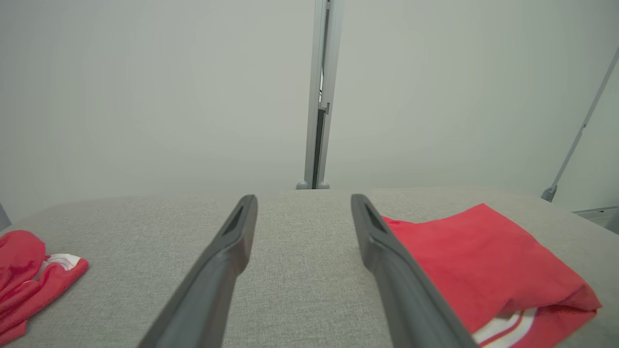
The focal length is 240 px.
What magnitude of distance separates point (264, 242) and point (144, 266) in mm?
136

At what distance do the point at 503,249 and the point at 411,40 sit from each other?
64.9cm

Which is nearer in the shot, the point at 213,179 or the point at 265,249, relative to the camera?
the point at 265,249

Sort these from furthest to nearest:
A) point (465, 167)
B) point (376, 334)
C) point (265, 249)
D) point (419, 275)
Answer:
1. point (465, 167)
2. point (265, 249)
3. point (376, 334)
4. point (419, 275)

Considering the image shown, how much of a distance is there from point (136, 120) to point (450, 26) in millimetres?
932

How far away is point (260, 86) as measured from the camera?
0.660 meters

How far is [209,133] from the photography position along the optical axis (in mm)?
686

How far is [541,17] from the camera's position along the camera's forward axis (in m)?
0.687

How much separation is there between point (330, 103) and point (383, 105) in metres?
0.171

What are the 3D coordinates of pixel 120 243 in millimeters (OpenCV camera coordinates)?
(-243, 77, 288)

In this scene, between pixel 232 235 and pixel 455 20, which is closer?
pixel 232 235

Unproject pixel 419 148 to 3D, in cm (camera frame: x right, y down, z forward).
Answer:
(37.4, -12.2, 82.0)

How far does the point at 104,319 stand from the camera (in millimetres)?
198

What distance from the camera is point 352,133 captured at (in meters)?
0.762

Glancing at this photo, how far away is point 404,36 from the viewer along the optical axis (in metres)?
0.662

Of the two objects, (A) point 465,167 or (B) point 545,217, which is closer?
(B) point 545,217

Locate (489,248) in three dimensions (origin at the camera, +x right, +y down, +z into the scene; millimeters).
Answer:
(191, 71, 249)

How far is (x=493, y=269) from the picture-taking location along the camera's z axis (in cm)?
22.4

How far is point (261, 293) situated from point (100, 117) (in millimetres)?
706

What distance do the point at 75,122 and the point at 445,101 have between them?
3.592 ft

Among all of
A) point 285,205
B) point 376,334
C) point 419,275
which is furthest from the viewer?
point 285,205

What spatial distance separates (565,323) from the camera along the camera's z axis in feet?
0.684

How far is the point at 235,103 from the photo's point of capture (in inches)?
26.21
